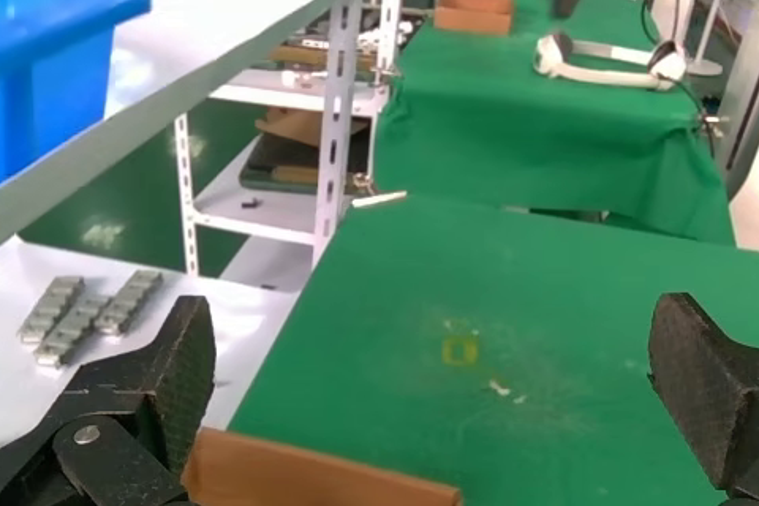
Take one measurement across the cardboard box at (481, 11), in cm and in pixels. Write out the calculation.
Real size ≈ 18.1 cm
Edge pixels: (437, 7), (511, 15)
Apparent size = √((511 − 437)² + (15 − 7)²) = 74 px
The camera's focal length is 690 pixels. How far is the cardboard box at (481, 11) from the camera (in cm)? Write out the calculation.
Distance from the camera = focal length × real size ÷ apparent size = 690 × 18.1 ÷ 74 = 168.8 cm
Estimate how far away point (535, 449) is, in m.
0.534
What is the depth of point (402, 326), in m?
0.651
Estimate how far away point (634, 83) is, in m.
1.347
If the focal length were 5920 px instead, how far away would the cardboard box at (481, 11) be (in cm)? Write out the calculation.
Distance from the camera = focal length × real size ÷ apparent size = 5920 × 18.1 ÷ 74 = 1448.0 cm
